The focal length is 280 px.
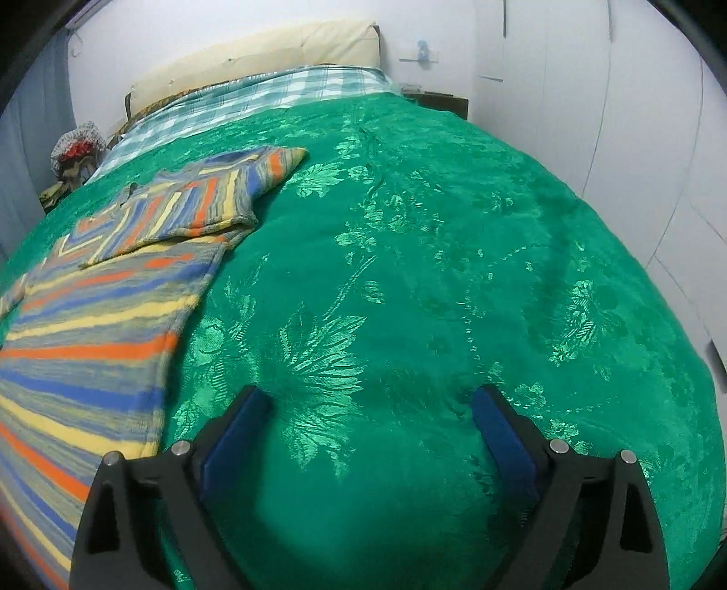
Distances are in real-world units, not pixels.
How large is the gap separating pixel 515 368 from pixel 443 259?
0.070m

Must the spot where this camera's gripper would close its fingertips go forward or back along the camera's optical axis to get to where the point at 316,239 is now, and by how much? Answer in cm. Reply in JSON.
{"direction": "forward", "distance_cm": 3.0}

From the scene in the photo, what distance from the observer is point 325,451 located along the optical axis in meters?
0.090

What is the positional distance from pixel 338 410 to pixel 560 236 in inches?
7.04

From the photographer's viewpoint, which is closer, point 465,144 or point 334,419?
point 334,419

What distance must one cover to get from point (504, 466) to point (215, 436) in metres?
0.090

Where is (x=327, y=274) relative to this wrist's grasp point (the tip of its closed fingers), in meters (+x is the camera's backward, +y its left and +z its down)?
(-0.011, 0.021, -0.055)

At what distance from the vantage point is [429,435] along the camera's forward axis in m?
0.092

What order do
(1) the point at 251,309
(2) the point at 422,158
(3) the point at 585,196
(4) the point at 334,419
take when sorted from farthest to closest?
(3) the point at 585,196 > (2) the point at 422,158 > (1) the point at 251,309 > (4) the point at 334,419

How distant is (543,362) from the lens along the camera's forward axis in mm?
106

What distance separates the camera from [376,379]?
0.348 feet

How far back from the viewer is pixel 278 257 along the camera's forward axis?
0.150 m

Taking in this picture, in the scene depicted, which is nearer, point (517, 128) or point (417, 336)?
point (417, 336)

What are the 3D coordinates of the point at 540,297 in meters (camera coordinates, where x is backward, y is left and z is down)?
(-0.128, -0.090, -0.008)

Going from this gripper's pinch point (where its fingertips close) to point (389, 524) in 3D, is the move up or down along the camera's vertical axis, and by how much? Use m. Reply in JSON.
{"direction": "down", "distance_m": 0.031}

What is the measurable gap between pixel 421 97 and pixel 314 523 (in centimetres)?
166.4

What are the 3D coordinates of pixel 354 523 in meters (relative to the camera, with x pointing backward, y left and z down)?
(-0.072, 0.004, 0.068)

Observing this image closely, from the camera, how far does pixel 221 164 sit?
0.290 meters

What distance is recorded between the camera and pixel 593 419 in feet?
0.279

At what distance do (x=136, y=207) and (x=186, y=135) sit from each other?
954mm

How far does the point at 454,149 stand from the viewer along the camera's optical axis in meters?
0.241

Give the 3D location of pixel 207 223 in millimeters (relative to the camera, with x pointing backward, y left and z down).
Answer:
(-181, 119, -66)

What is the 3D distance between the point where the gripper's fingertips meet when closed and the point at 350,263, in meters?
0.065

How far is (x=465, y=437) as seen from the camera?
9.1 cm

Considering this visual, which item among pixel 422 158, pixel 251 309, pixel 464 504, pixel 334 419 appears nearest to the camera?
pixel 464 504

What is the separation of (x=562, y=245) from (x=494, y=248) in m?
0.055

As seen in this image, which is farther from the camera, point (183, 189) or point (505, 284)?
point (183, 189)
